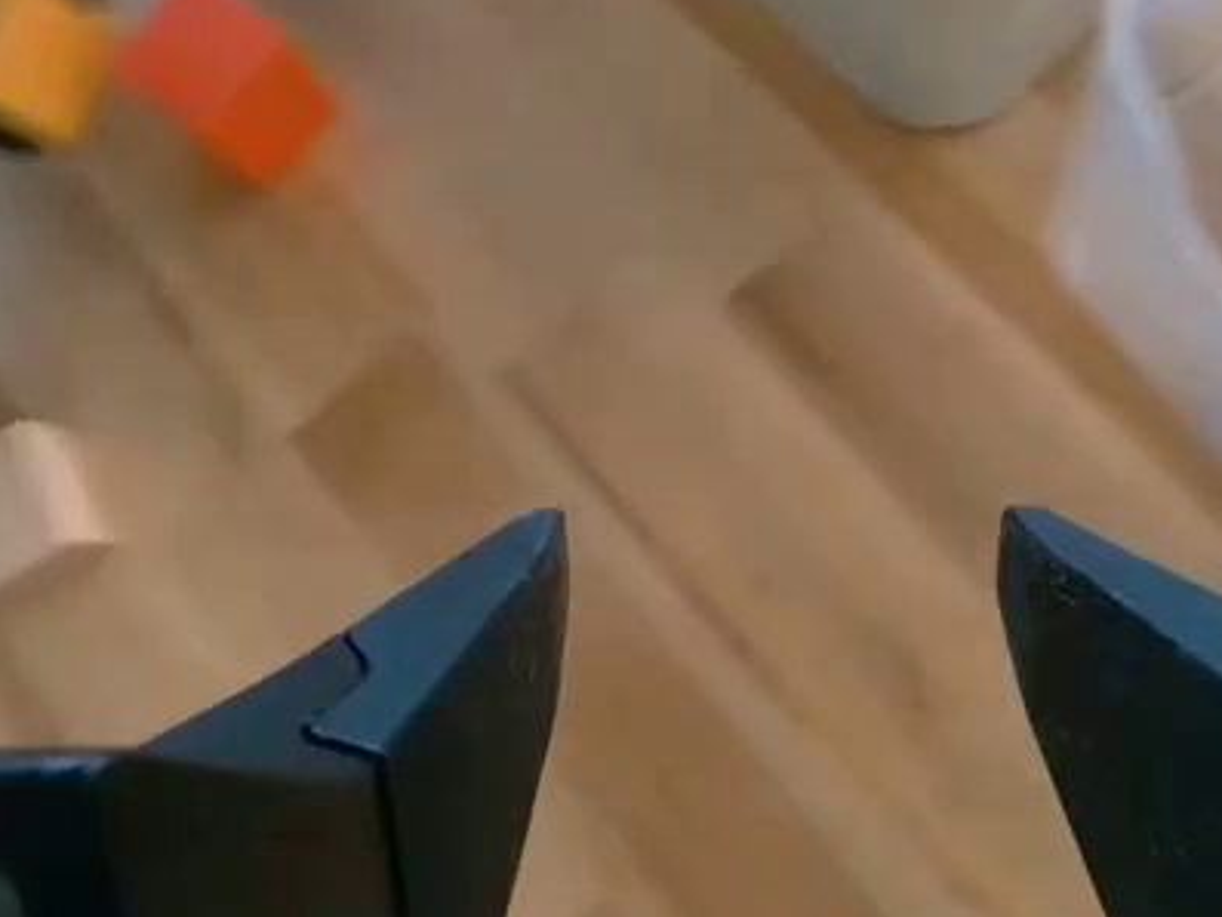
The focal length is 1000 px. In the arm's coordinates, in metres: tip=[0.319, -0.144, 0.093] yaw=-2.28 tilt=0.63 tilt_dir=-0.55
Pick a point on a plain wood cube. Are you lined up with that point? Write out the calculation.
Plain wood cube: pixel (7, 515)
Going straight down, the gripper lands at: (808, 593)
Error right in the picture ≈ -0.170 m
Error up in the picture ≈ 0.015 m
Picture right, in the arm's axes = (cos(yaw), sin(yaw)) = (cos(-2.28), sin(-2.28)) = (-0.651, -0.759)
Picture up, in the arm's axes = (-sin(yaw), cos(yaw)) = (0.759, -0.651)
Move = error right × picture right + error up × picture up = -0.170 × (-0.651, -0.759) + 0.015 × (0.759, -0.651) = (0.122, 0.119) m
Goal = tip + move = (0.319, -0.144) + (0.122, 0.119) = (0.441, -0.025) m
Distance to move = √(0.122² + 0.119²) = 0.170 m
Lined up (within 0.02 m)? 0.170 ≥ 0.02, so no
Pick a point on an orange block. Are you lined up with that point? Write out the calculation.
Orange block: pixel (210, 63)
Going straight down, the gripper lands at: (808, 593)
Error right in the picture ≈ -0.124 m
Error up in the picture ≈ 0.109 m
Picture right, in the arm's axes = (cos(yaw), sin(yaw)) = (cos(-2.28), sin(-2.28)) = (-0.651, -0.759)
Picture up, in the arm's axes = (-sin(yaw), cos(yaw)) = (0.759, -0.651)
Move = error right × picture right + error up × picture up = -0.124 × (-0.651, -0.759) + 0.109 × (0.759, -0.651) = (0.163, 0.023) m
Goal = tip + move = (0.319, -0.144) + (0.163, 0.023) = (0.482, -0.121) m
Distance to move = √(0.163² + 0.023²) = 0.165 m
Lined up (within 0.02 m)? 0.165 ≥ 0.02, so no
